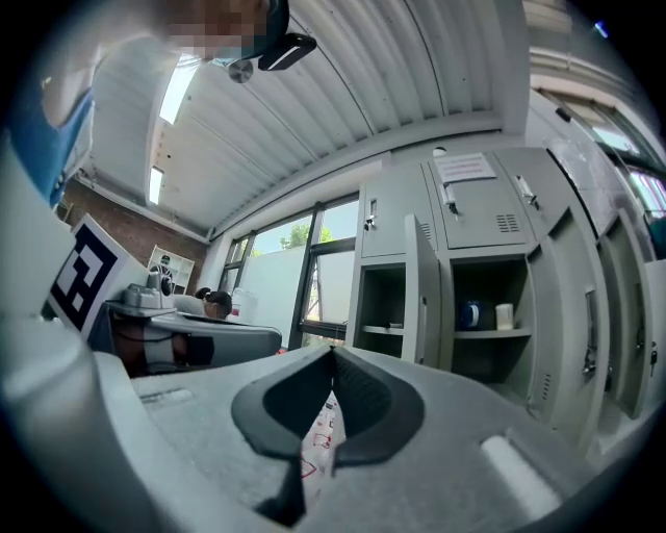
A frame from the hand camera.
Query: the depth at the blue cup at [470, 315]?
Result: About 37.3 cm.
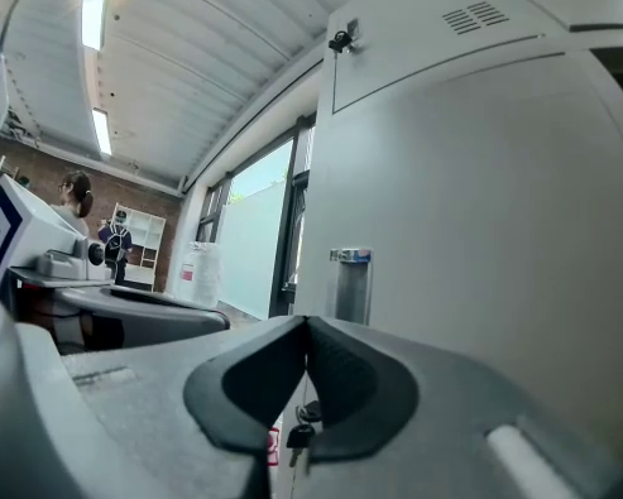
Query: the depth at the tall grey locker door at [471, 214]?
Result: About 10.4 cm.
